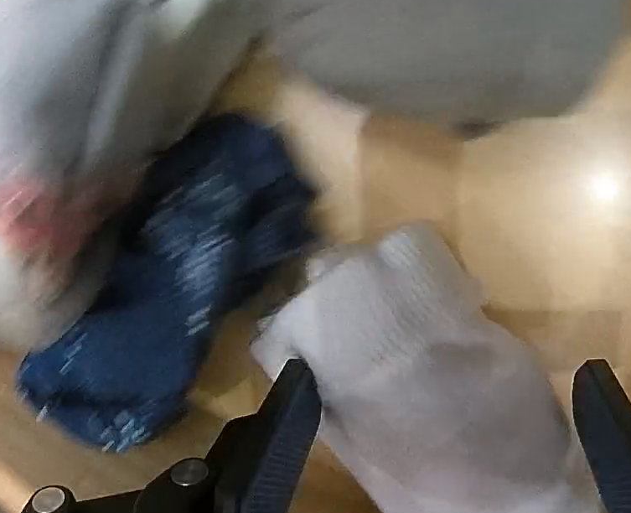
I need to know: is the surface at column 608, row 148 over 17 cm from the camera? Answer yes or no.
No
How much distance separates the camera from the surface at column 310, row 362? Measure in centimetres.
11.9 cm, roughly.
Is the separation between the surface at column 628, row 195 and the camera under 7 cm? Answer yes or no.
No
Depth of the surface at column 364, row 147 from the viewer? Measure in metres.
0.140 m, roughly.
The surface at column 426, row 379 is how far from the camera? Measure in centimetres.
About 11.2 cm.
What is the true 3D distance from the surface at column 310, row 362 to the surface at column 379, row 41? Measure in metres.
Around 0.073 m.
